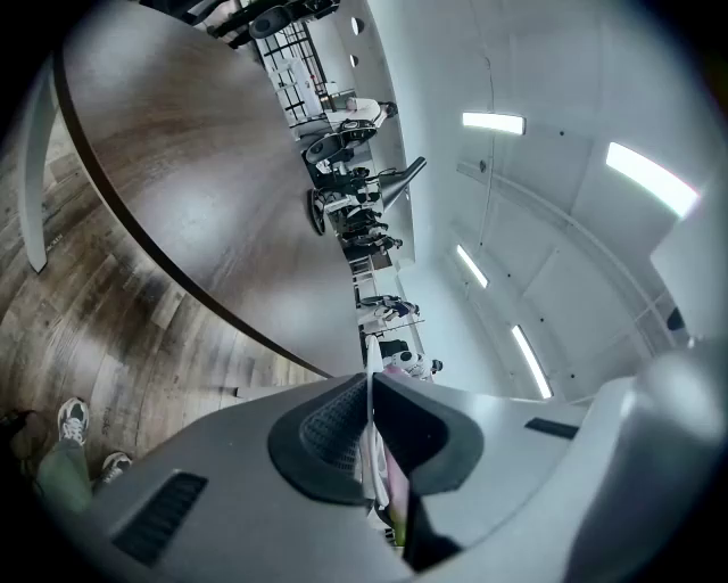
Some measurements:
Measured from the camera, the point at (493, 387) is 302.9 cm away.
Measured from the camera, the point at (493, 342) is 349.4 cm away.
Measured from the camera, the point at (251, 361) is 98.0 cm away.
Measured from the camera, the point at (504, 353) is 318.3 cm away.
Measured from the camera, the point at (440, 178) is 354.3 cm away.
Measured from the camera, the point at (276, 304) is 29.8 cm away.
